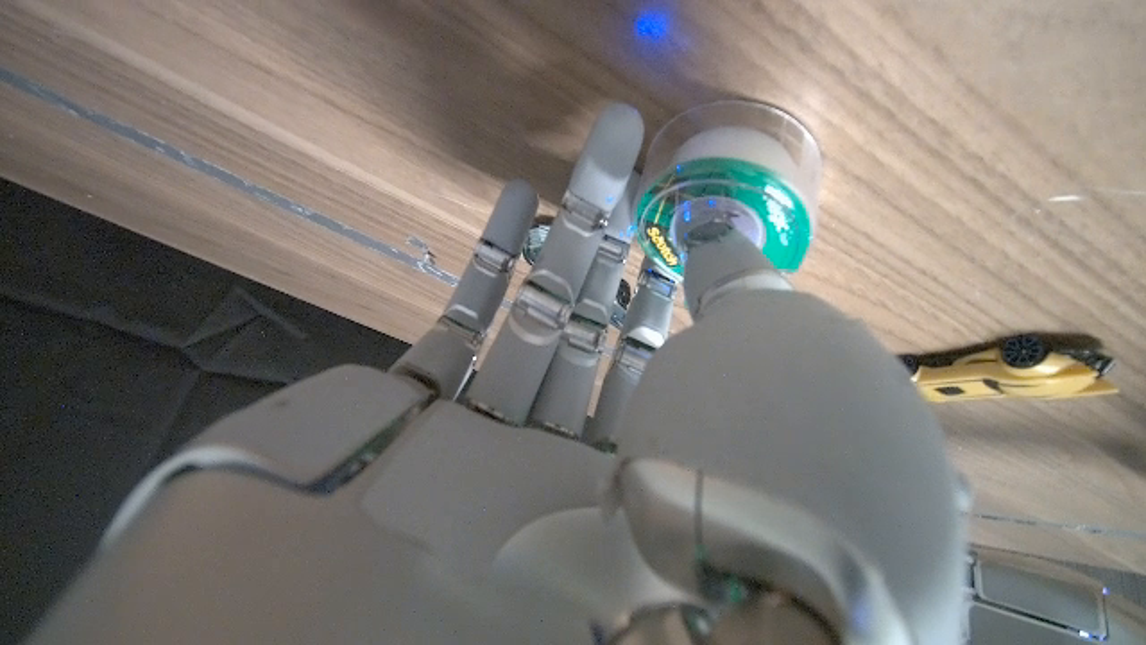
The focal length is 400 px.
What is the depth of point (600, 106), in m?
0.13
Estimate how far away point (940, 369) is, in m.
0.19
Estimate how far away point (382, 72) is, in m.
0.14
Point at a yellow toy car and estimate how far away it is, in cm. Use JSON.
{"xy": [1032, 366], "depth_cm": 15.9}
